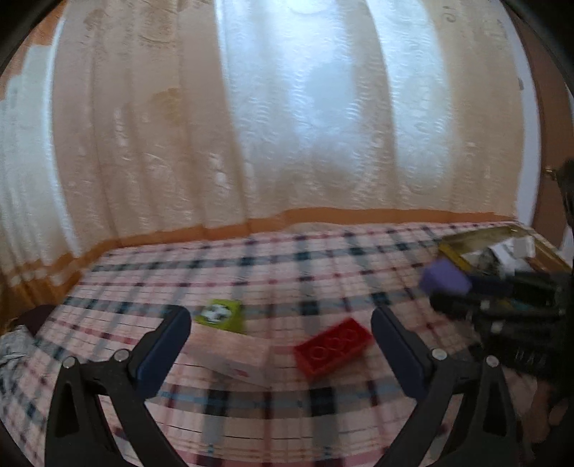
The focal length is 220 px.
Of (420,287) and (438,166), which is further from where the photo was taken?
(438,166)

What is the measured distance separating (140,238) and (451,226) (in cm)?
67.5

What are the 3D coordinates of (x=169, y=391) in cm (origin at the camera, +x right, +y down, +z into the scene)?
(-9.8, 12.8, 14.4)

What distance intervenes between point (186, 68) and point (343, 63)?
0.25 meters

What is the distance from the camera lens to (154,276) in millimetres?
308

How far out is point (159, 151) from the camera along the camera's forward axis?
1.032 ft

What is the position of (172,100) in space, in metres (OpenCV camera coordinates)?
(-0.180, -0.241, 0.271)

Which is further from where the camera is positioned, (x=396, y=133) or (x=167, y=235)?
(x=167, y=235)

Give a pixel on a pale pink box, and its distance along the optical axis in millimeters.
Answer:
(230,354), 141 millimeters

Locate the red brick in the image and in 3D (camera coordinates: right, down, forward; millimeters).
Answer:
[334, 347], at (44, 83, 164)

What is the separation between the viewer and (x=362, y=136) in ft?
1.01

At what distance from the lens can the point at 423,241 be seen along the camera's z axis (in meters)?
0.33

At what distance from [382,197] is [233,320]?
333 millimetres

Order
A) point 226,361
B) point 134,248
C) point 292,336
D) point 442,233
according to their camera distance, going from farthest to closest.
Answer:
point 134,248, point 442,233, point 292,336, point 226,361

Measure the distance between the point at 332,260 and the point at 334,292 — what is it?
0.07 meters

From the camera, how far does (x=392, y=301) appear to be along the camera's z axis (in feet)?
0.73

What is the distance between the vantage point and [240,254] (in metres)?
0.35

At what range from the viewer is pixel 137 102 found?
260 mm

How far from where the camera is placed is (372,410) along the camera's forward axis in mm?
121
